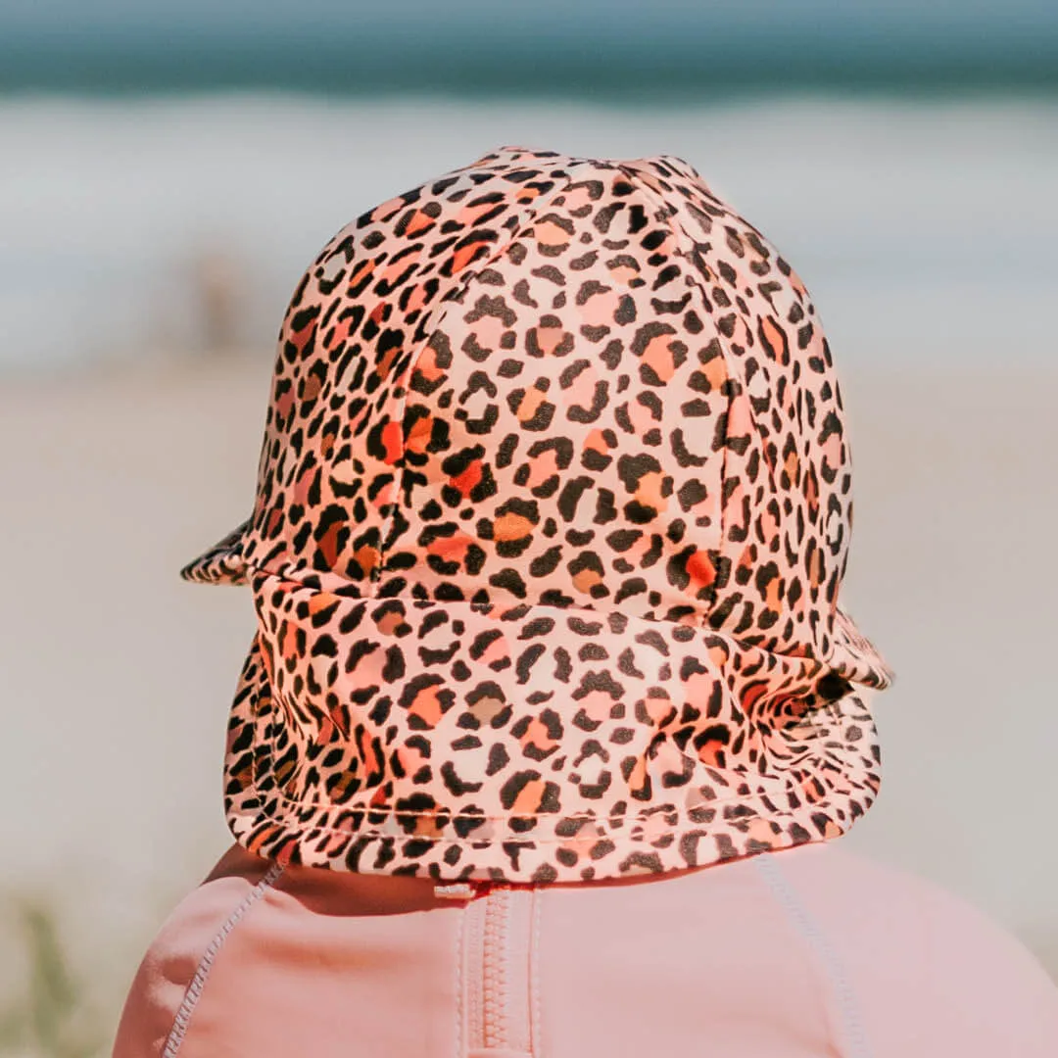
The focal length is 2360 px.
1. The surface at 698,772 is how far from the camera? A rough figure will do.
64 cm.
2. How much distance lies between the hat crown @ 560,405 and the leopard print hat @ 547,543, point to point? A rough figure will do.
4 cm.
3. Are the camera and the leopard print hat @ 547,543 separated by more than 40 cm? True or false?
True.
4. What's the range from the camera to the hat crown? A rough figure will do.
65 cm.
